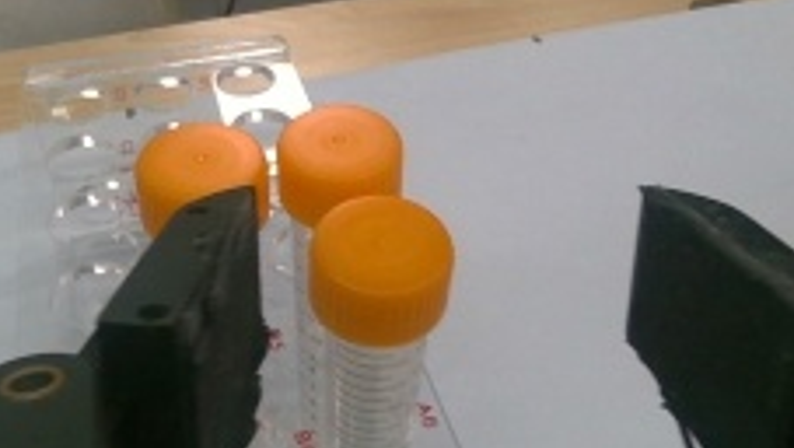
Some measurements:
Query: If the orange-capped tube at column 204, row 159 tows the orange cap at column 383, row 243 behind it, which way is the pair heading in the image, right or left? Format: JSON
Result: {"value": "left"}
Query: If this photo were mirrored left-to-right, would the orange cap at column 383, row 243 appear on the left or right of the orange-capped tube? Format: JSON
Result: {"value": "left"}
